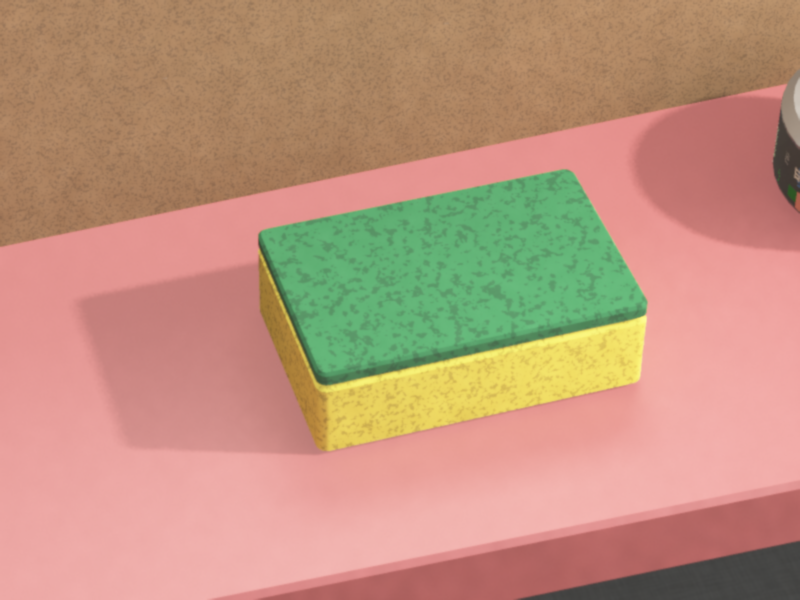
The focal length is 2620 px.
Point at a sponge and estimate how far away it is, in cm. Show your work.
Pixel: (449, 308)
Opposite edges: (274, 344), (627, 266)
Apparent size = √((627 − 274)² + (344 − 266)²) = 362 px
Physical size ≈ 12.1 cm
Distance from the camera = focal length × physical size ÷ apparent size = 2620 × 12.1 ÷ 362 = 87.6 cm
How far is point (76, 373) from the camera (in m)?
0.880
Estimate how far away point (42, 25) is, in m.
0.868
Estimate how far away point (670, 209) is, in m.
0.947
